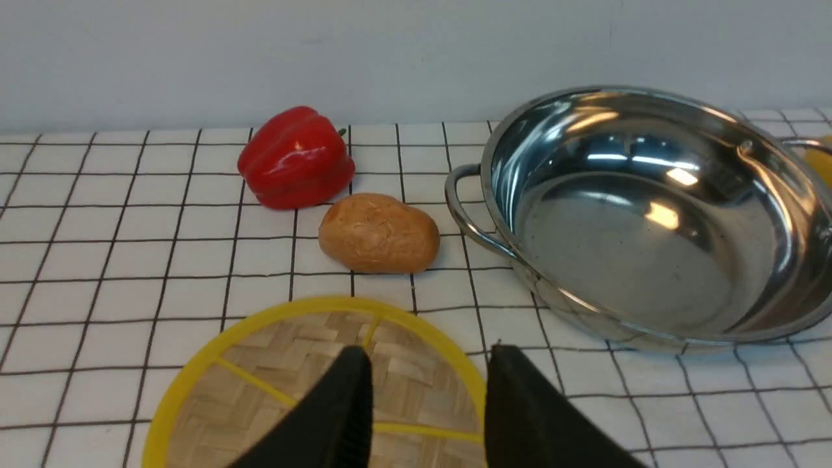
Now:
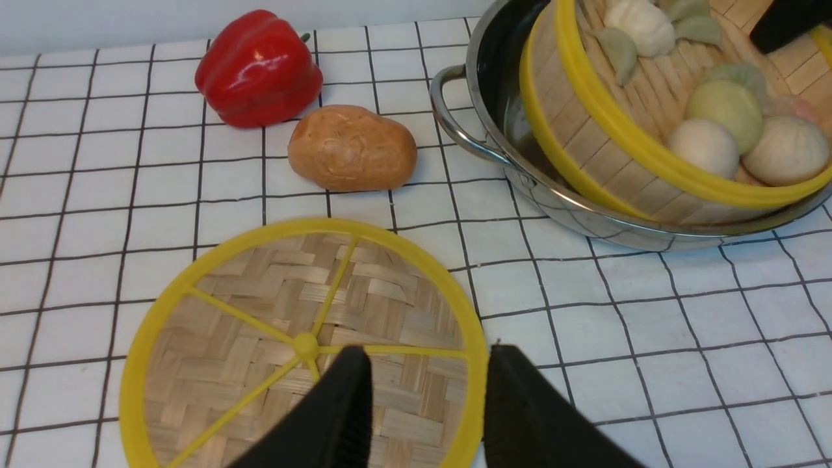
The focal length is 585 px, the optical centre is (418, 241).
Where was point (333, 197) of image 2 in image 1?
[357, 278]
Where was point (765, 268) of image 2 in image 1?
[778, 372]
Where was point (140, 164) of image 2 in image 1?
[178, 237]
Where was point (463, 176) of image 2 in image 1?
[482, 264]
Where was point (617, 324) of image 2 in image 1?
[633, 417]
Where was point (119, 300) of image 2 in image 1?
[147, 365]
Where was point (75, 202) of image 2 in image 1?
[113, 270]
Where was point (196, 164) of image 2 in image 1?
[231, 240]
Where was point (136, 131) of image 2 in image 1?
[177, 207]
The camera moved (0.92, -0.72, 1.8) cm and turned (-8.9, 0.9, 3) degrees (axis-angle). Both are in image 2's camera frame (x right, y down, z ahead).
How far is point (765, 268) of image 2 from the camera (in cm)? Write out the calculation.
Same point in image 1: (778, 372)
Lens distortion: small
Without the rotation = (778, 372) rotated by (8.9, -0.9, -3) degrees = (762, 260)
Shift in y = 260 − 268 = -8 px, too small to triangulate
Depth by eye ≈ 42.1 cm
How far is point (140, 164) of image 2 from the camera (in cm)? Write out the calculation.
Same point in image 1: (178, 237)
Lens distortion: small
Without the rotation = (178, 237) rotated by (8.9, -0.9, -3) degrees = (162, 158)
Shift in x = 162 − 140 = 22 px
Pixels from centre = 162 − 418 = -256 px
Depth = (focal length × move right − pixels from centre × move ahead) / shift = (585 × 0.92 − (-256) × 1.8) / 22 = (538.2 − (-460.8)) / 22 = 999 / 22 = 45.4 cm
